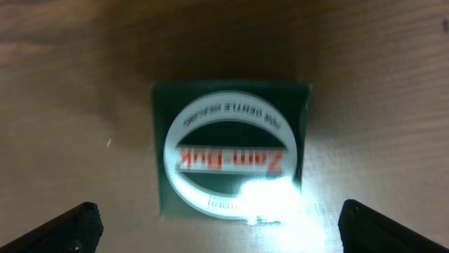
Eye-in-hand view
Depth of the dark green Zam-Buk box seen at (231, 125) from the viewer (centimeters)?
Roughly 10.1 centimetres from the viewpoint.

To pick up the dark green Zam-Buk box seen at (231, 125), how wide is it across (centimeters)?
roughly 6.1 centimetres

